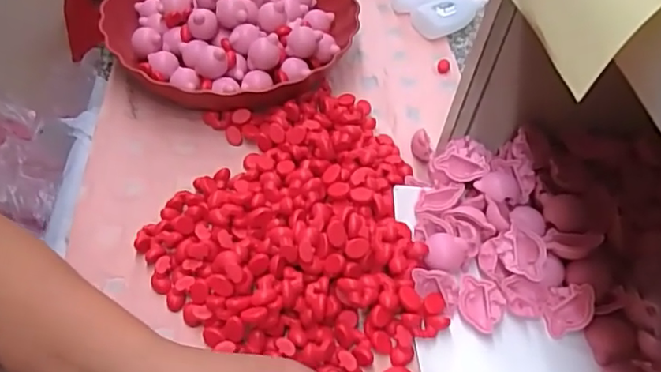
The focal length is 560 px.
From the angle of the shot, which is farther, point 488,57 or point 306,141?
point 306,141

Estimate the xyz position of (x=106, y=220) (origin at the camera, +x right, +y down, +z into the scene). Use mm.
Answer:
(-176, 28, 426)

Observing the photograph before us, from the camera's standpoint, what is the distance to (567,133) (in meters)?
0.454

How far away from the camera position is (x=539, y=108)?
17.11 inches

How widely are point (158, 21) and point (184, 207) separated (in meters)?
0.218

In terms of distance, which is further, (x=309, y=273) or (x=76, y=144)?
(x=76, y=144)

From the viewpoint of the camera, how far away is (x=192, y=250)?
1.304 feet

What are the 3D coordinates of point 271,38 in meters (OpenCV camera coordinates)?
(-0.054, -0.134, 0.505)

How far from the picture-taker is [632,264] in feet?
1.374

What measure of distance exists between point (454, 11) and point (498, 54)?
233 mm

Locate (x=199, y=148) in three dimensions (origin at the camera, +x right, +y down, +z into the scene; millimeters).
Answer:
(-115, -33, 484)

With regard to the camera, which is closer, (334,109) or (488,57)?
(488,57)

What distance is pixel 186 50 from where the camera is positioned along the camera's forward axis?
1.691 feet

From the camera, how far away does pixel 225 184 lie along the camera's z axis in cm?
45.5

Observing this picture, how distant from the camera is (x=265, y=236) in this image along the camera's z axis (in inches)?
15.98

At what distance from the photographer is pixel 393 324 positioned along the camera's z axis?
0.389 meters

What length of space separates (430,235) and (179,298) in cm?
18.5

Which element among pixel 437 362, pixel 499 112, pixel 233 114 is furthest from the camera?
pixel 233 114

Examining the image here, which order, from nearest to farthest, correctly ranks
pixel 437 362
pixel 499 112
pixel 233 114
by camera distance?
pixel 437 362 < pixel 499 112 < pixel 233 114

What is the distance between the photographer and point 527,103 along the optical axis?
43.1 centimetres

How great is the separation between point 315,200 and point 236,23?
0.219m

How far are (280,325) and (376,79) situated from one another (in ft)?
0.910

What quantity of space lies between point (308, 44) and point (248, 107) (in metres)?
0.091
